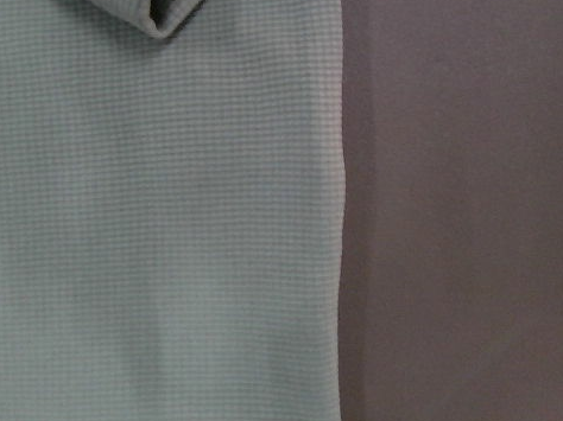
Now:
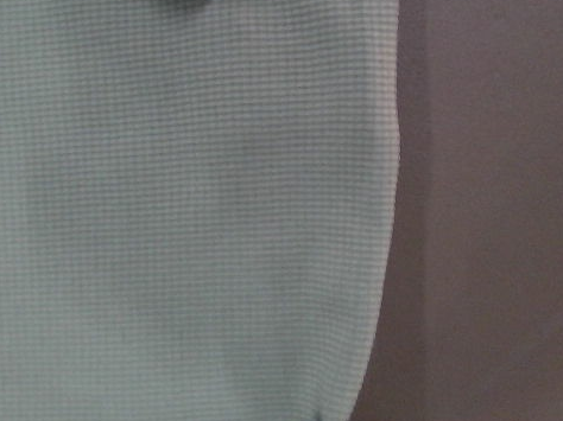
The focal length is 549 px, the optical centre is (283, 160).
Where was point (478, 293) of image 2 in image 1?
[422, 322]
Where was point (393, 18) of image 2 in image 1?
[337, 62]
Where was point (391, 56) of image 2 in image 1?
[335, 99]
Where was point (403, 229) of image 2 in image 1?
[350, 261]
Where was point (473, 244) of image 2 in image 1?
[417, 275]
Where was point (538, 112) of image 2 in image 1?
[477, 149]
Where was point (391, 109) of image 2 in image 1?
[335, 148]
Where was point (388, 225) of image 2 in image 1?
[334, 259]
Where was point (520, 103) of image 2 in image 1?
[460, 141]
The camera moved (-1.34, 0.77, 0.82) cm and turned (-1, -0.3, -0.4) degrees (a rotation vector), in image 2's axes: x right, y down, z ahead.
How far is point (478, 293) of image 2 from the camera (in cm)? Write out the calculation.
Match in image 1: (422, 322)
Lens distortion: small
Corrected for the turn = (422, 322) rotated by (1, 0.3, 0.4) degrees = (423, 313)
Parallax in x = 423 - 478 = -55 px
Pixels from centre = 423 - 283 = 140 px
Depth = (focal length * move right - pixels from centre * move ahead) / parallax = (549 * (-1.34) - 140 * 0.82) / (-55) = (-735.66 - 114.8) / (-55) = -850.46 / (-55) = 15.5 cm
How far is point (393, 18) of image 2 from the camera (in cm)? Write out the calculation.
Match in image 1: (337, 62)
Lens distortion: small
Corrected for the turn = (337, 62) rotated by (1, 0.3, 0.4) degrees = (341, 52)
Parallax in x = 341 - 393 = -52 px
Pixels from centre = 341 - 283 = 58 px
Depth = (focal length * move right - pixels from centre * move ahead) / parallax = (549 * (-1.34) - 58 * 0.82) / (-52) = (-735.66 - 47.56) / (-52) = -783.22 / (-52) = 15.1 cm
